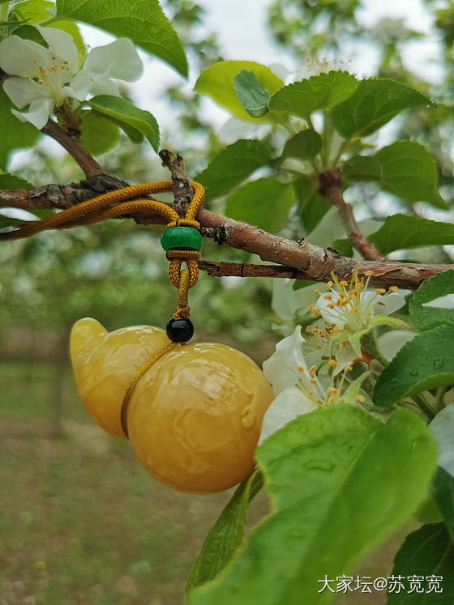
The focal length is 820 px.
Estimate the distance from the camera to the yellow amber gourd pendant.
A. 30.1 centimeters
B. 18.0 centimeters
B.

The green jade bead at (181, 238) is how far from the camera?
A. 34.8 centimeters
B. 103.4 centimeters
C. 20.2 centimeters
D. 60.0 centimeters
C.

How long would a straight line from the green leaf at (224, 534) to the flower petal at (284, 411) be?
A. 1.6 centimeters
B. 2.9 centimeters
B.

